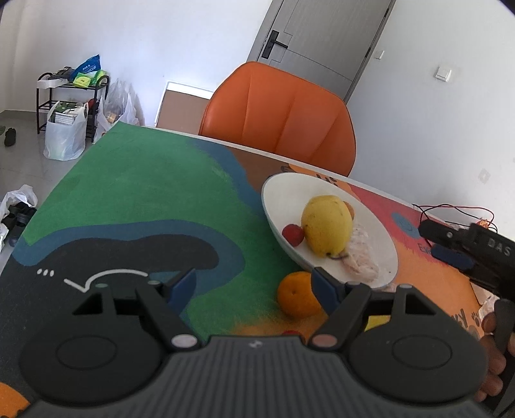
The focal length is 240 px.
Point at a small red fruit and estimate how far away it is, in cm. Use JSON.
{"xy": [293, 234], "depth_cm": 25.9}
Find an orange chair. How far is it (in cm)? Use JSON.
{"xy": [283, 116], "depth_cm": 68.1}
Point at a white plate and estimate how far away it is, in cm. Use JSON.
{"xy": [377, 222], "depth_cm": 33.0}
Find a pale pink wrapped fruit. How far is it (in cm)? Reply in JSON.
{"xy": [360, 254], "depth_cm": 25.7}
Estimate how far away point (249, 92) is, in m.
0.61
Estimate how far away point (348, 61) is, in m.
1.50
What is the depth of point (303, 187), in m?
0.34
